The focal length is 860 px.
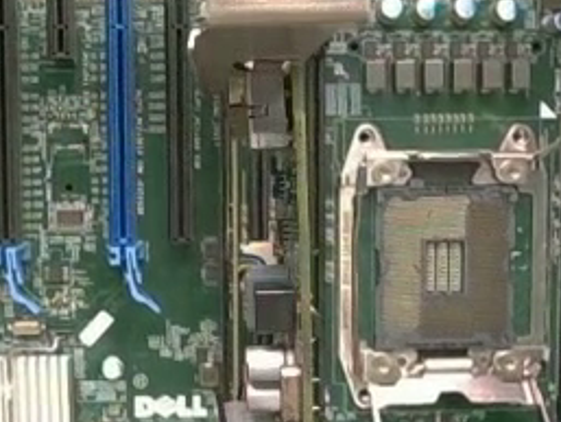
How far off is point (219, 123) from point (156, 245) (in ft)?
0.161

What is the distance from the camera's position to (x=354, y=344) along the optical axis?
314 mm

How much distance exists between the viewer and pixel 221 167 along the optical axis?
306 millimetres

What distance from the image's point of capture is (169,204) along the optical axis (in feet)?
0.986

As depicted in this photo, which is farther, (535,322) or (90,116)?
(535,322)

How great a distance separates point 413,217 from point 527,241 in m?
0.043

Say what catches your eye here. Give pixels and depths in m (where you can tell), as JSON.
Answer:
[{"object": "gpu", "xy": [271, 270]}, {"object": "CPU socket", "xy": [446, 261], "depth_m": 0.317}]

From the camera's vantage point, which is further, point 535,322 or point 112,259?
point 535,322

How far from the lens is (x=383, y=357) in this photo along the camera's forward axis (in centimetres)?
31.3

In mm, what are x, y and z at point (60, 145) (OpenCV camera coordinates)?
(-78, -23, 300)

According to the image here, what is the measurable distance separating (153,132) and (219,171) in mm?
27

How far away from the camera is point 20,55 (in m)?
0.297

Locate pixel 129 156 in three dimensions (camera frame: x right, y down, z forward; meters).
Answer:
(-0.053, -0.019, 0.300)

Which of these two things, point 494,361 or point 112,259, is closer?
point 112,259

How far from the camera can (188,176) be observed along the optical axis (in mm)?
304

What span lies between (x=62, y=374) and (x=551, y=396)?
0.179 m

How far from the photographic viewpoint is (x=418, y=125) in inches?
12.37

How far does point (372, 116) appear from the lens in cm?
31.2
